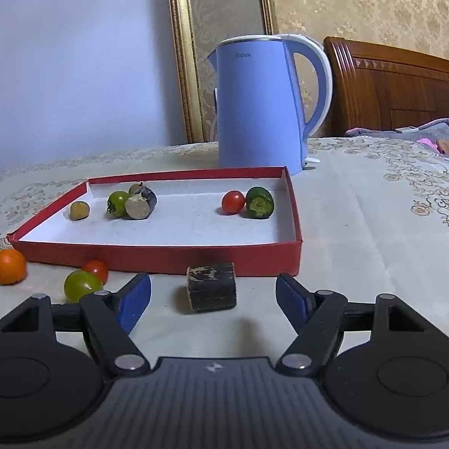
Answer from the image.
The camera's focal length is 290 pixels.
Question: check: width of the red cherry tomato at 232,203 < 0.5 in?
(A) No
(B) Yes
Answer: A

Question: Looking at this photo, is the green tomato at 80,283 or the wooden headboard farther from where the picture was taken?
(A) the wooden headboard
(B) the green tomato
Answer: A

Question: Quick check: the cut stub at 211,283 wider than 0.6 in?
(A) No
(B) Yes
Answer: B

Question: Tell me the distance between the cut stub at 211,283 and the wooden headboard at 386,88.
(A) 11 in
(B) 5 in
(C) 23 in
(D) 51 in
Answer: D

